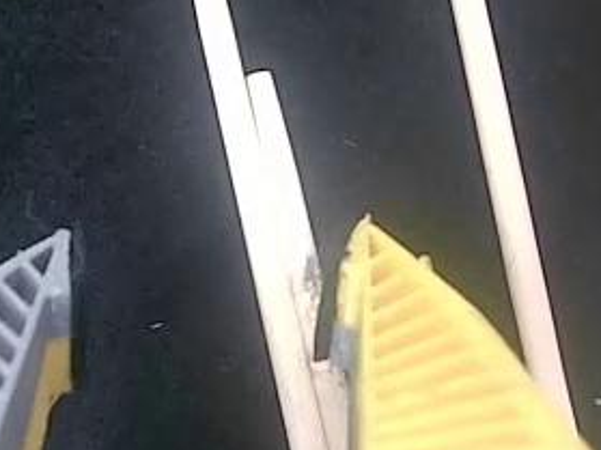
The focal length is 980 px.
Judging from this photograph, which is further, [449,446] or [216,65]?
[216,65]

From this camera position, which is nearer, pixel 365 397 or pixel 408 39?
pixel 365 397

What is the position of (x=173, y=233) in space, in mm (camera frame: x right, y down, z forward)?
(-21, 2, 165)

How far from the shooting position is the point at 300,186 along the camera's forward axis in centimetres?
16.9

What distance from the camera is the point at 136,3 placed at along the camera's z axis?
0.169 meters

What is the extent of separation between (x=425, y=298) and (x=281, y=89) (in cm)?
6.0

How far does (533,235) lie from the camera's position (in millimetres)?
175

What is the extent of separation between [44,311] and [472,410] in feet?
0.158

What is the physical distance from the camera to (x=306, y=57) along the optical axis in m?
0.173

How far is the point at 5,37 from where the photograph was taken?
165 mm

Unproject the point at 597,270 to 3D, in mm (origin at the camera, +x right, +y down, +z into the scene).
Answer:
(50, 7, 177)

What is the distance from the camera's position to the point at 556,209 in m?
0.177

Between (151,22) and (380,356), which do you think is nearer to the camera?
(380,356)

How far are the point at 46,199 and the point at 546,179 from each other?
0.283 ft

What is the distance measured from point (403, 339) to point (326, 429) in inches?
1.93

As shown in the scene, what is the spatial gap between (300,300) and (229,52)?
0.045m

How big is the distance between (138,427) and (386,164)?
61 mm

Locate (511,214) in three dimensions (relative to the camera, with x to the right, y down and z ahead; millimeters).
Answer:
(36, -2, 175)

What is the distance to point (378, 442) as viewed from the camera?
102mm

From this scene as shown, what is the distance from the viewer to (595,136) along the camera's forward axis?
0.180 m

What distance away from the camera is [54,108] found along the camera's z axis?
0.164m
